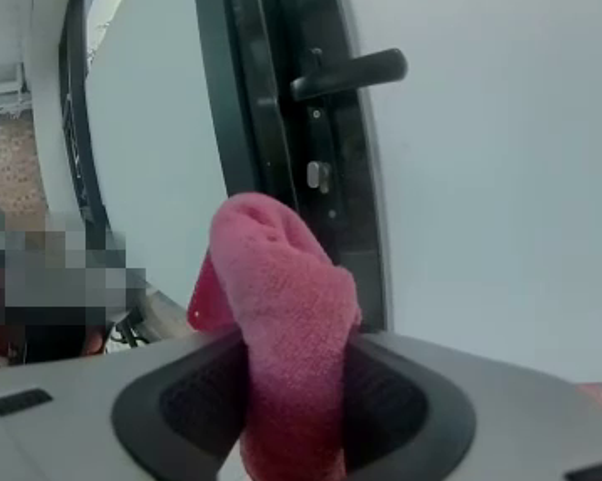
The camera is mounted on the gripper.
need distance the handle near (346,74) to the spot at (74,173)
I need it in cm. Best guess: 260.4 centimeters.
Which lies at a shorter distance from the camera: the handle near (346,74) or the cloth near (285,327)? Closer: the cloth
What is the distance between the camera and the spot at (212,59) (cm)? It's roughly 27.0 centimeters from the lens.
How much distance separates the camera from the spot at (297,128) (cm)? The depth is 27.0 centimeters.
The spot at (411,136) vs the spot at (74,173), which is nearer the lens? That would be the spot at (411,136).
